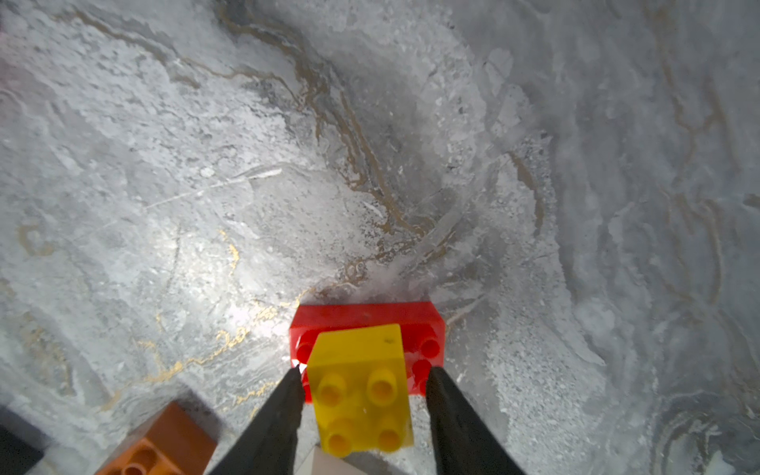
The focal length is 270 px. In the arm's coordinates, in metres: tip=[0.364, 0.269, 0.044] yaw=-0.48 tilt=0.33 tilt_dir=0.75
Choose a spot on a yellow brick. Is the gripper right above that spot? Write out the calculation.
Yellow brick: pixel (357, 368)
Spot straight below the gripper: (370, 384)
Gap right in the picture ≈ -0.005 m
Gap up in the picture ≈ 0.012 m
Picture right, in the arm's axes = (cos(yaw), sin(yaw)) = (cos(-0.48), sin(-0.48)) = (0.887, -0.462)
Picture up, in the arm's axes = (-sin(yaw), cos(yaw)) = (0.462, 0.887)
Move = gap right · picture right + gap up · picture up = -0.005 · (0.887, -0.462) + 0.012 · (0.462, 0.887) = (0.001, 0.013) m
Target = tip + move = (0.364, 0.269) + (0.001, 0.013) = (0.365, 0.282) m
Length of the move = √(0.001² + 0.013²) = 0.013 m
Lined up (within 0.02 m)? 0.013 < 0.02, so yes
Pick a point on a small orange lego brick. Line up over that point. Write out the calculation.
Small orange lego brick: pixel (170, 447)
Spot straight below the gripper: (370, 384)
Gap right in the picture ≈ -0.083 m
Gap up in the picture ≈ -0.039 m
Picture right, in the arm's axes = (cos(yaw), sin(yaw)) = (cos(-0.48), sin(-0.48)) = (0.887, -0.462)
Picture up, in the arm's axes = (-sin(yaw), cos(yaw)) = (0.462, 0.887)
Move = gap right · picture right + gap up · picture up = -0.083 · (0.887, -0.462) + (-0.039) · (0.462, 0.887) = (-0.092, 0.004) m
Target = tip + move = (0.364, 0.269) + (-0.092, 0.004) = (0.272, 0.273) m
Length of the move = √((-0.092)² + 0.004²) = 0.092 m
Lined up before the move (within 0.02 m)? 0.092 ≥ 0.02, so no
